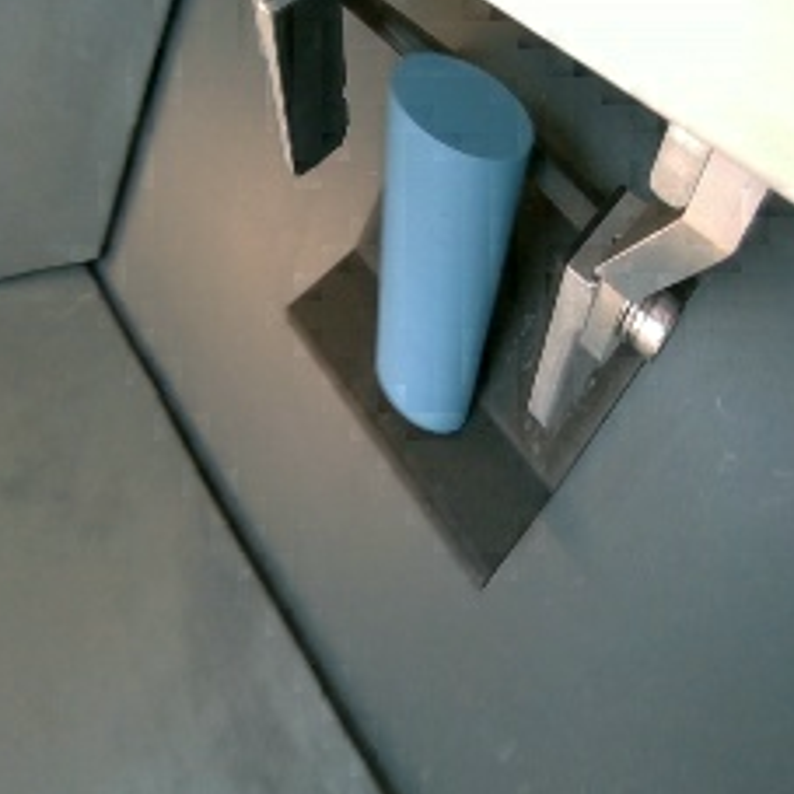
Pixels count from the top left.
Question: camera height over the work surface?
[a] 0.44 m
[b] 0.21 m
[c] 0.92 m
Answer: [b]

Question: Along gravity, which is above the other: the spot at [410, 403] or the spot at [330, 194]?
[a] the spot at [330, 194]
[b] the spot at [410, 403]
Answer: [b]

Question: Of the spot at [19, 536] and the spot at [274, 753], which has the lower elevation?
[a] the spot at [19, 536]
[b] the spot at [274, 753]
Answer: [b]

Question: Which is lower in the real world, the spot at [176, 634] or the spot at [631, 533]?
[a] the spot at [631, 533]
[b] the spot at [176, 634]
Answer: [a]

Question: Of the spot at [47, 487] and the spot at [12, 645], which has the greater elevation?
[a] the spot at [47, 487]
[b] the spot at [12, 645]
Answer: [b]

